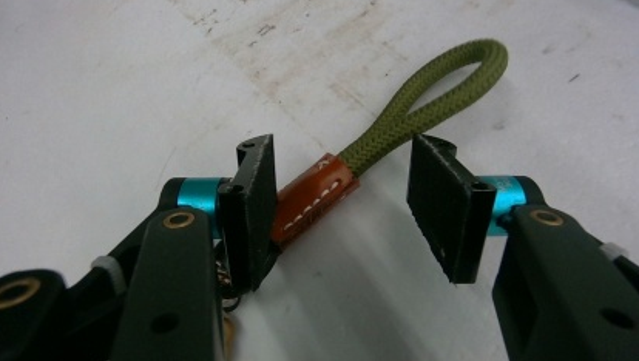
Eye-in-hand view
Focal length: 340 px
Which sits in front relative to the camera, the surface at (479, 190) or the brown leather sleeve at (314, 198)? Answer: the surface at (479, 190)
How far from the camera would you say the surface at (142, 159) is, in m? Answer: approximately 0.141m
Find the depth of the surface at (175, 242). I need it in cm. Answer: approximately 6.3cm
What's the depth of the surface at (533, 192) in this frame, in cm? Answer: approximately 7.7cm
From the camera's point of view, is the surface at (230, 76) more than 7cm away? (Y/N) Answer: Y
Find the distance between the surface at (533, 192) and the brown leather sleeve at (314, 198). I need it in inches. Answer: approximately 2.4in
